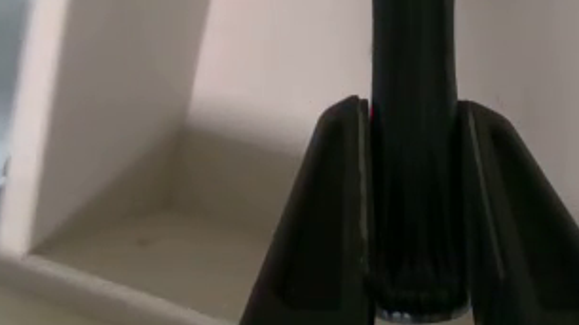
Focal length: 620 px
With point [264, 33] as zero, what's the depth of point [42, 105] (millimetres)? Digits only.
-103
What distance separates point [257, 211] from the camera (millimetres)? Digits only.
422
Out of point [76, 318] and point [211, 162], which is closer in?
point [76, 318]
